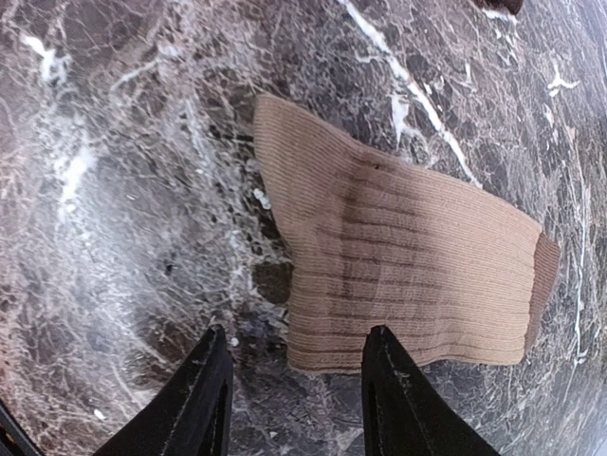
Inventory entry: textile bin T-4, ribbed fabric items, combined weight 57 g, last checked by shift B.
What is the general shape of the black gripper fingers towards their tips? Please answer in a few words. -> Tapered, narrowing towards the tips
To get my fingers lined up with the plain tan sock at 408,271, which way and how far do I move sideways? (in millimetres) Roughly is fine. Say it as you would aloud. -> right: forty millimetres
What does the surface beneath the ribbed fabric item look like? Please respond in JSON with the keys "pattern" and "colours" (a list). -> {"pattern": "marbled, with pale veins", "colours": ["grey", "brown", "white"]}
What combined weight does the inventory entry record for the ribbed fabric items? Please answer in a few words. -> 57 g
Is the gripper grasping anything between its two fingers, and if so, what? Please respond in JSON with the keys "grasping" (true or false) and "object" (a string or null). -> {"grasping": false, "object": null}
